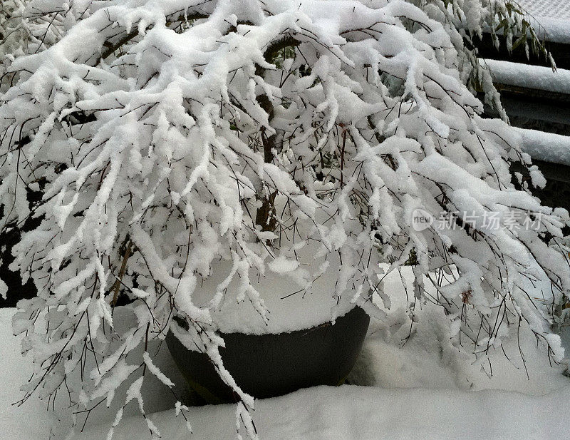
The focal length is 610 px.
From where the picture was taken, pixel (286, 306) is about 156 centimetres away.
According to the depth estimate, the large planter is 160 centimetres from the camera.
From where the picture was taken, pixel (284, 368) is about 163 centimetres away.
